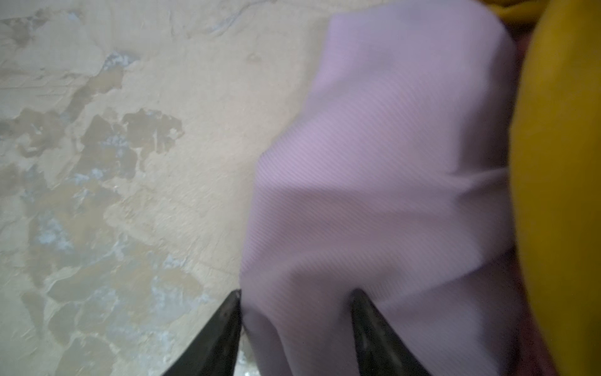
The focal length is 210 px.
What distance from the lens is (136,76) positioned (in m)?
0.130

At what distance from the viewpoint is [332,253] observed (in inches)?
3.27

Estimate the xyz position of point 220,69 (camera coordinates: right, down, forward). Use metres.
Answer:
(-0.046, -0.065, 0.127)

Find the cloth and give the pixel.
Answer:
(390,163)

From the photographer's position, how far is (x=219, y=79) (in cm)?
12.6

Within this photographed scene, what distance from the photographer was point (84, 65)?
0.437 feet

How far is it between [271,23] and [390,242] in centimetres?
13.5

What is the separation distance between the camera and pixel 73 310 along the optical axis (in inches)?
4.32

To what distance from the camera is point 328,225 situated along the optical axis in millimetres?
89

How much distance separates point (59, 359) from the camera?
106 millimetres

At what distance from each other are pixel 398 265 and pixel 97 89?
0.187 metres

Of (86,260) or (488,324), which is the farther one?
(86,260)

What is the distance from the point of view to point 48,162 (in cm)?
12.4

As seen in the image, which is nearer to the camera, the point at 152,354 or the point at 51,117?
the point at 152,354

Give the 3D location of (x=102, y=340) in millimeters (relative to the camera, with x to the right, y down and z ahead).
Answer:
(-98, 73, 106)

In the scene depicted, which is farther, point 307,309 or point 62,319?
point 62,319

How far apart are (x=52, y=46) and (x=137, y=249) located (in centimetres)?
14.0

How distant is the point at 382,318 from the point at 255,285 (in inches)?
1.96
